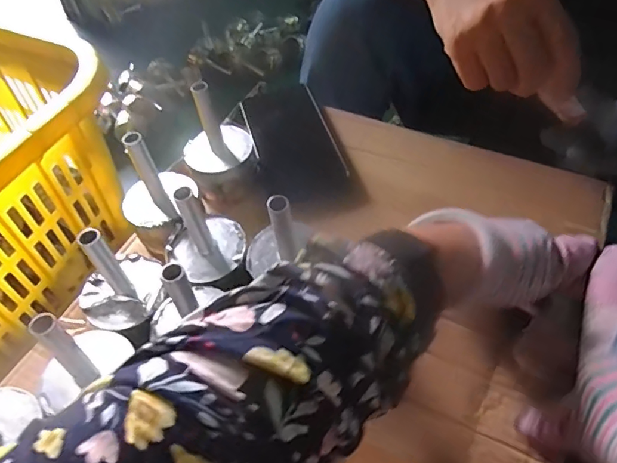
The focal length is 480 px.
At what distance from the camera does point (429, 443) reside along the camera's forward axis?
0.312 metres

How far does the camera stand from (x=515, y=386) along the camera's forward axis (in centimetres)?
33.4

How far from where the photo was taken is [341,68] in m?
0.526

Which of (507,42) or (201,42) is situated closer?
(507,42)

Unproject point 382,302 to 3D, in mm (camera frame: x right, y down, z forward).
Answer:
(33, 31, 212)

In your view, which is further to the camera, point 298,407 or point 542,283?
point 542,283

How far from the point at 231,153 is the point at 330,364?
0.875 feet

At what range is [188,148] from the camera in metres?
0.430

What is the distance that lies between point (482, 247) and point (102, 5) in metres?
1.350

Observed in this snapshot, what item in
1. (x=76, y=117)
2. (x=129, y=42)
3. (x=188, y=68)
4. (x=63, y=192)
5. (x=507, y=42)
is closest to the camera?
(x=507, y=42)

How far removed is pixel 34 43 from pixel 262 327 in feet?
1.910

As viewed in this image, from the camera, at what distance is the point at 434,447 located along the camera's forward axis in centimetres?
31.0

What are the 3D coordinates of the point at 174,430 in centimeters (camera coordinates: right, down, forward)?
(-4.5, 6.6, 16.0)

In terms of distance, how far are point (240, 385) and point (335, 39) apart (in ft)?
1.398

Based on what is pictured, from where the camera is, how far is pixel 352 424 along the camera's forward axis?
0.682ft

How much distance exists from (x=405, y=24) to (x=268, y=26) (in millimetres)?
798

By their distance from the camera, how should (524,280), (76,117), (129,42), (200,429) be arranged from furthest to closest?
(129,42), (76,117), (524,280), (200,429)

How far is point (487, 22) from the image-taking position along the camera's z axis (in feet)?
1.066

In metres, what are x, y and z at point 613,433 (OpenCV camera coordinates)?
(0.141, 0.093, 0.221)

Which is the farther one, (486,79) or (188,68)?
(188,68)

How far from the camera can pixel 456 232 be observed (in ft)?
0.897

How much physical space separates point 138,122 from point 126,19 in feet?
1.435

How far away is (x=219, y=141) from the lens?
42.5 cm
